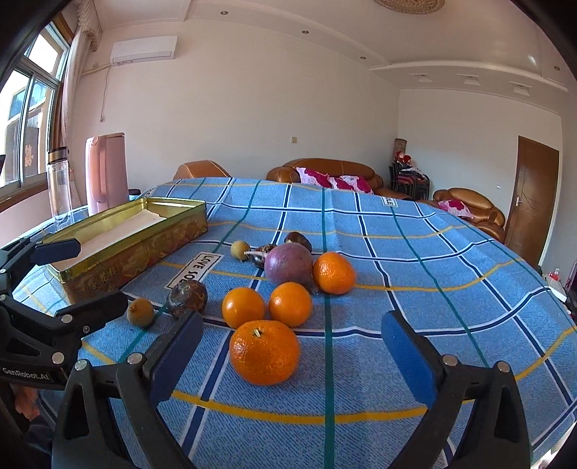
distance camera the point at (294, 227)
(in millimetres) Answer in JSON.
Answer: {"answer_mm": 406}
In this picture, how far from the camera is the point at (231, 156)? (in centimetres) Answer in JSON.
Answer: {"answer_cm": 250.9}
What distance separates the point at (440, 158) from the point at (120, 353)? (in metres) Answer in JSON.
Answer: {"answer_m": 4.556}
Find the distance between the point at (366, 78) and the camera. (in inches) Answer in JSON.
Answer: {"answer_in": 116.0}
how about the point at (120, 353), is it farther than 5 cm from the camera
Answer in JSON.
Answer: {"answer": true}
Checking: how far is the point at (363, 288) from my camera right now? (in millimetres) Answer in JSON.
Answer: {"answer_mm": 239}
